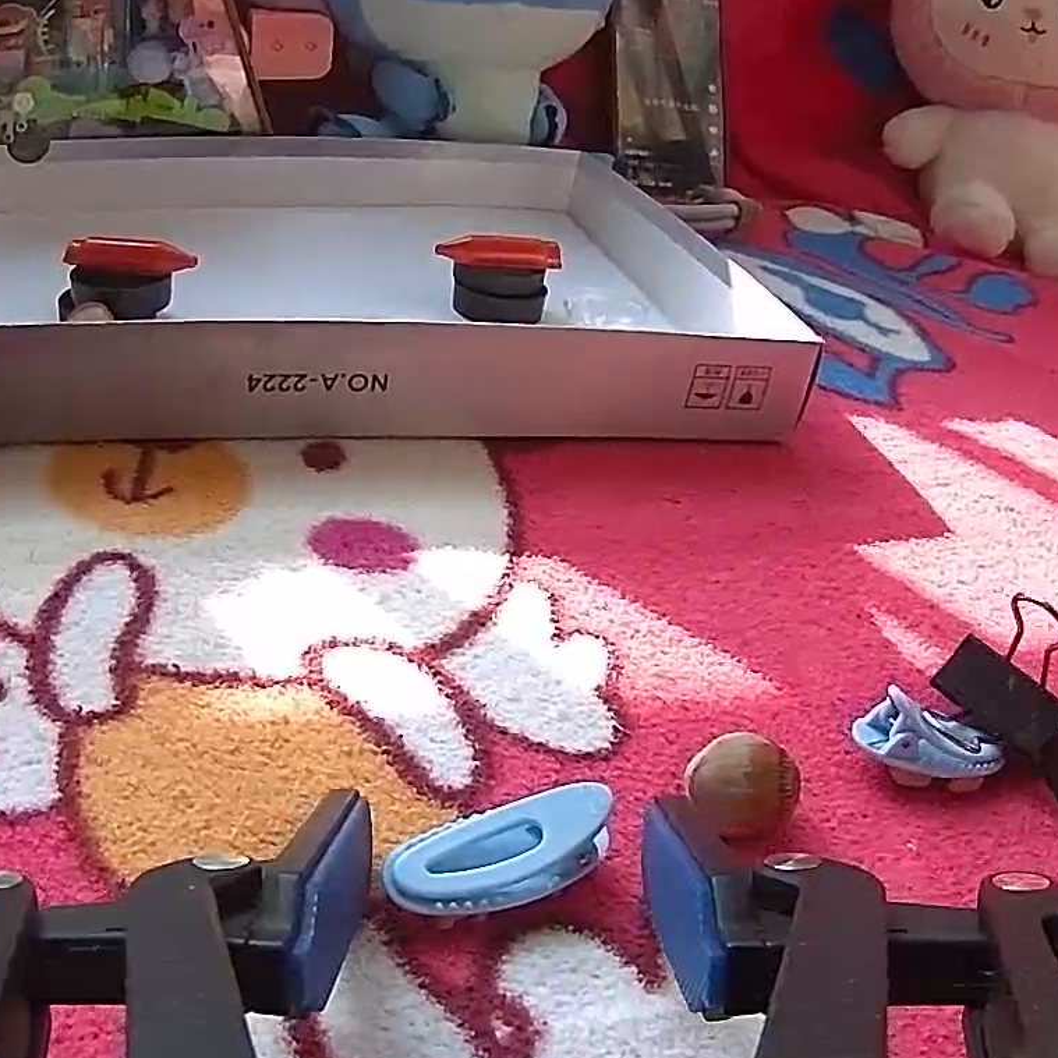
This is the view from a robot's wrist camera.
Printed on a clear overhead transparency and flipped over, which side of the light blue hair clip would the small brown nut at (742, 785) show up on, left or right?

left

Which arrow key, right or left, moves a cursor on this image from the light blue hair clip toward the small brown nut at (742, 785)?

right

